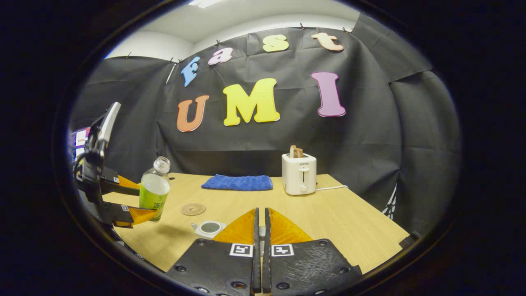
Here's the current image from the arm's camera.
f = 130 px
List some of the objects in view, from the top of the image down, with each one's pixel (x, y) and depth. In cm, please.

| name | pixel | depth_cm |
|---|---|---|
| yellow letter M | [261, 96] | 72.8 |
| orange letter U | [183, 125] | 87.3 |
| white toaster | [298, 174] | 47.7 |
| blue towel | [261, 182] | 63.6 |
| round wooden coaster | [194, 209] | 37.3 |
| white cup | [207, 230] | 21.1 |

